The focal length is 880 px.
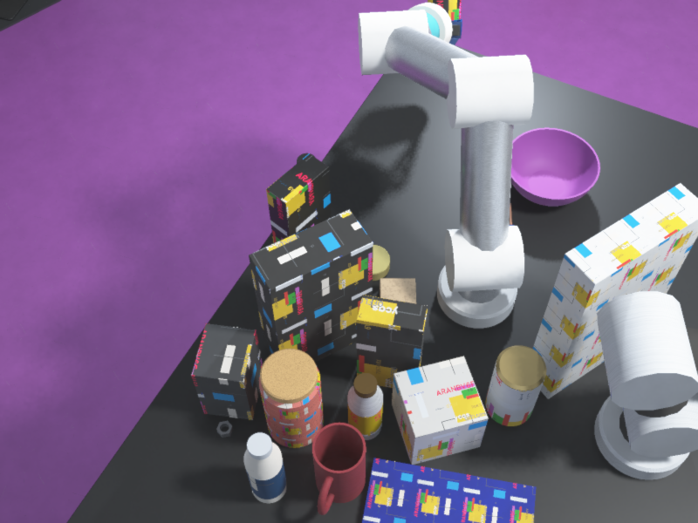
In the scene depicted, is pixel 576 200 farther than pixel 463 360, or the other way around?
pixel 576 200

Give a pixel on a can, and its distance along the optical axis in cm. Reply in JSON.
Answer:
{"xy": [515, 385], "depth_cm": 113.5}

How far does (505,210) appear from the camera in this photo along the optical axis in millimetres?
1211

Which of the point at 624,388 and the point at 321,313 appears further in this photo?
the point at 321,313

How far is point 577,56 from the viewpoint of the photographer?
2.585m

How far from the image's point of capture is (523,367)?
1.149 m

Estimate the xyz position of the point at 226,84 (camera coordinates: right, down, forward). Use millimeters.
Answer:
(-352, -508, 2532)

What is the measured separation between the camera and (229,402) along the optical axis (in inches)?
47.33

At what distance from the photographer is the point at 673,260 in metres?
1.120

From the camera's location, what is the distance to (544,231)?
142.3 centimetres

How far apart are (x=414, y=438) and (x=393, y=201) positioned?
0.462m

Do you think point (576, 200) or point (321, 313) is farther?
point (576, 200)

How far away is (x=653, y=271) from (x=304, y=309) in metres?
0.447

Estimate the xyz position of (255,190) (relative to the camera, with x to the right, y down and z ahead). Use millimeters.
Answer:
(-246, -187, 2312)

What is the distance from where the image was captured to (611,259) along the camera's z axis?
1023 millimetres

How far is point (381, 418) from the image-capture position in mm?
1205

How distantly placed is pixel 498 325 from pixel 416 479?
0.280 m

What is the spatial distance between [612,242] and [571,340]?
14.7 cm
